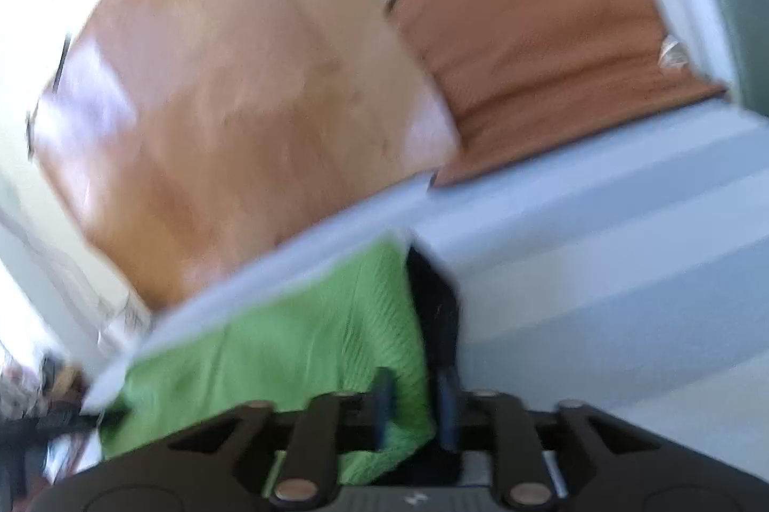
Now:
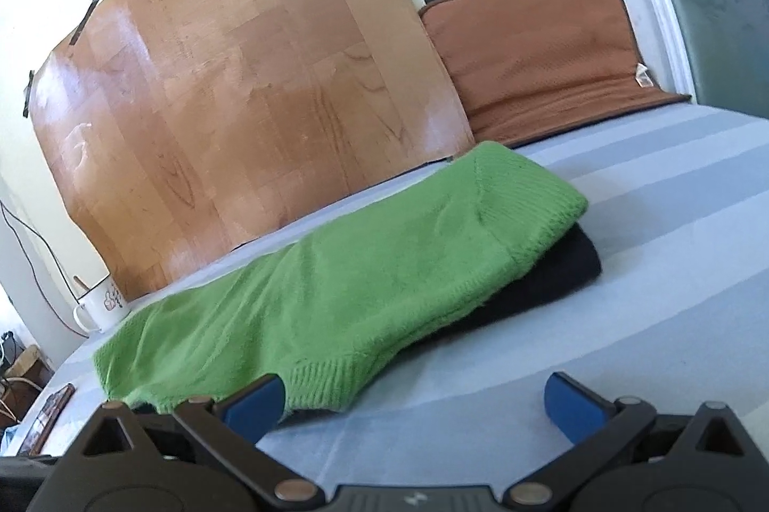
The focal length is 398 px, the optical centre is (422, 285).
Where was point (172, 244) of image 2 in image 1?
[181, 264]
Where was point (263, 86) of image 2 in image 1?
[236, 109]
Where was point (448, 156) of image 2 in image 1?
[437, 167]
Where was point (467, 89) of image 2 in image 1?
[453, 87]
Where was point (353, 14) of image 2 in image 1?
[315, 17]
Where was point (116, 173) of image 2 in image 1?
[120, 203]
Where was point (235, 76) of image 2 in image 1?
[207, 102]
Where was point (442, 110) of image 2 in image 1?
[426, 117]
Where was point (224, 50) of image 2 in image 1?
[192, 76]
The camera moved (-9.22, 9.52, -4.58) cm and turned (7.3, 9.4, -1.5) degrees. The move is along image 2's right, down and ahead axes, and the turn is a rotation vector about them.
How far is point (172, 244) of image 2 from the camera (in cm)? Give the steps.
Same point in image 1: (181, 264)
Lens distortion: too large to triangulate
Estimated depth ≈ 57.3 cm
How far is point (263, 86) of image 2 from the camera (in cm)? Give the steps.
Same point in image 1: (236, 109)
Lens distortion: too large to triangulate
Estimated depth ≈ 48.1 cm
